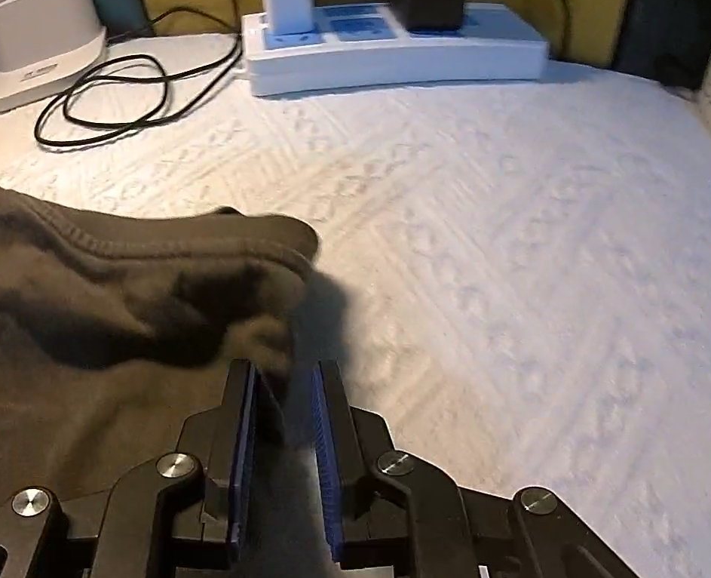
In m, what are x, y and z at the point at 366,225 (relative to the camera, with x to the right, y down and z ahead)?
(0.005, -0.026, 0.188)

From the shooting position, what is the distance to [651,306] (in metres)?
0.17

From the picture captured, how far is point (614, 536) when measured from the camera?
11.7 cm

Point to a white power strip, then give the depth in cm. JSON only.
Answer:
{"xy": [392, 50], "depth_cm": 23.4}

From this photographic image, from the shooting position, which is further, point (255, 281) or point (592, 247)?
point (592, 247)

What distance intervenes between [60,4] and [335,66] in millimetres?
215

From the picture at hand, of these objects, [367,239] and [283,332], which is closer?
[283,332]

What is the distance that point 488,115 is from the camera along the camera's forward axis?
23.5 cm

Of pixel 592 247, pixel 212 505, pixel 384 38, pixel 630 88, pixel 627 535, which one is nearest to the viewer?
pixel 212 505

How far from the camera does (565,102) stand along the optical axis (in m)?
0.25

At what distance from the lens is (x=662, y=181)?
0.21 meters

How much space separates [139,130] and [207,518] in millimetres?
222

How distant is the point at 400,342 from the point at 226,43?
0.815 feet

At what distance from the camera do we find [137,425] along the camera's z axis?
118 millimetres

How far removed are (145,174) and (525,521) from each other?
211mm

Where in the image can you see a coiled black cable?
(106, 103)

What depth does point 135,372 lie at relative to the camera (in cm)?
12.7

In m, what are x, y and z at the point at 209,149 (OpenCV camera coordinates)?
(-0.071, -0.069, 0.216)

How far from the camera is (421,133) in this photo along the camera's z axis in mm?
224
